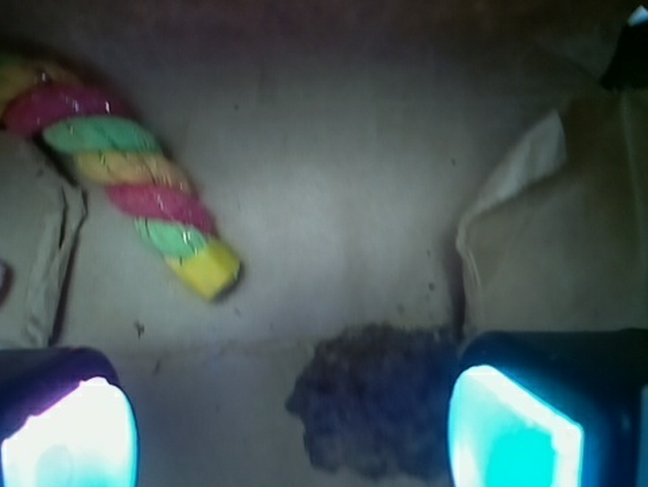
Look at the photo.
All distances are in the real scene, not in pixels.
* **est. distance the spot at pixel (14, 290) to the spot at pixel (31, 289):** 0.5 cm
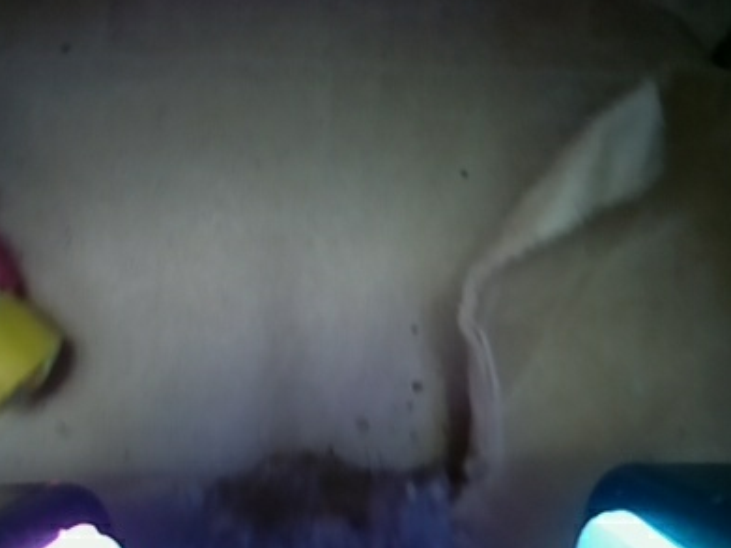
* **est. distance the spot at pixel (114, 57) to the spot at pixel (612, 397):** 8.5 cm
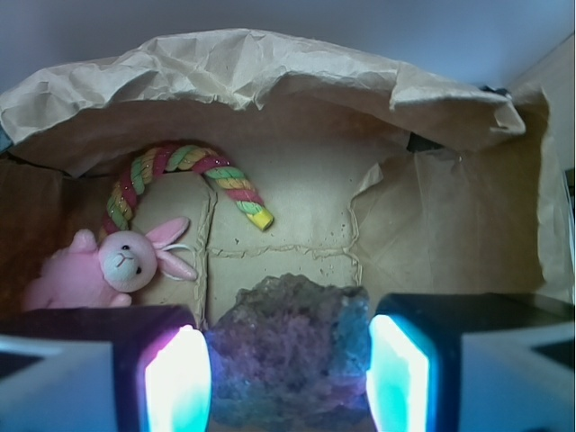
* **est. distance the spot at pixel (328, 156) to the spot at pixel (398, 241):** 7.6 cm
